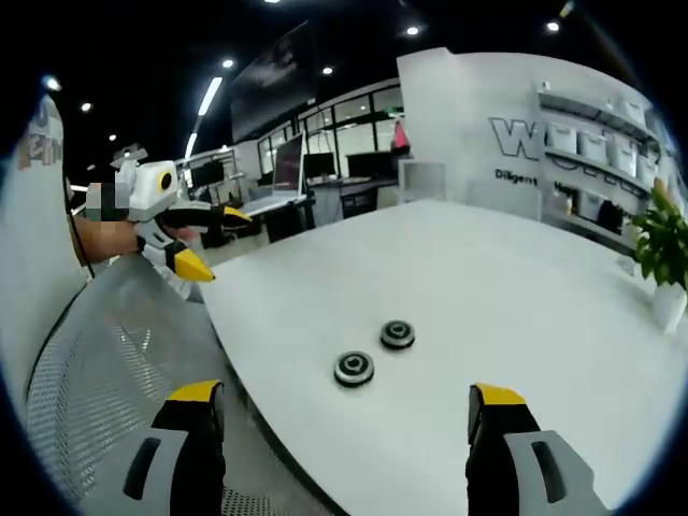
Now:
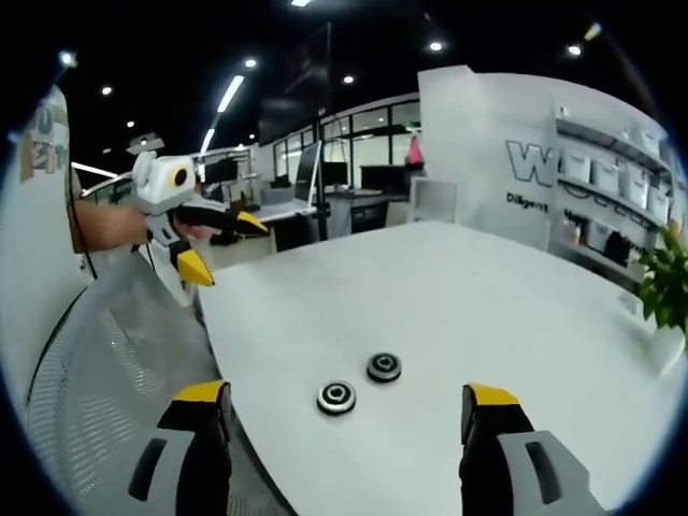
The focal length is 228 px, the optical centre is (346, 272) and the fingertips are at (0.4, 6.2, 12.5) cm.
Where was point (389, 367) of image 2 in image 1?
[403, 333]
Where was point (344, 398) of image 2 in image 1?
[362, 368]
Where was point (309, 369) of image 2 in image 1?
[318, 346]
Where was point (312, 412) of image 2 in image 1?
[330, 385]
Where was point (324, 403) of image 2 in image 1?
[341, 375]
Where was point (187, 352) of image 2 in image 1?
[192, 345]
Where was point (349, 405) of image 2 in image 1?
[367, 374]
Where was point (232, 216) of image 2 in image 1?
[219, 213]
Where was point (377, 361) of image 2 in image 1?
[390, 329]
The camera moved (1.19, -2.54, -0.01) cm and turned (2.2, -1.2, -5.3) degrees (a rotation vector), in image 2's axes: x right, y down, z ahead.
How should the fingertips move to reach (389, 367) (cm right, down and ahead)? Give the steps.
Same point in image 1: (403, 333)
Lens distortion: too large to triangulate
Estimated depth ≈ 25.4 cm
Right of the camera ≈ 5.2 cm
Down from the camera ≈ 11.4 cm
From the fingertips = (right, down, depth) − fingertips = (5.2, 11.4, 25.4) − (0.4, 6.2, 12.5) = (4.8, 5.2, 12.9) cm
Is that point where the fingertips would close? no
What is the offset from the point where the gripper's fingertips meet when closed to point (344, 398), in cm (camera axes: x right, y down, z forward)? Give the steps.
Same point in image 1: (362, 368)
Lens distortion: too large to triangulate
Estimated depth ≈ 21.5 cm
Right of the camera ≈ -0.2 cm
Down from the camera ≈ 13.3 cm
From the fingertips = (right, down, depth) − fingertips = (-0.2, 13.3, 21.5) − (0.4, 6.2, 12.5) = (-0.6, 7.1, 9.0) cm
Is that point where the fingertips would close? no
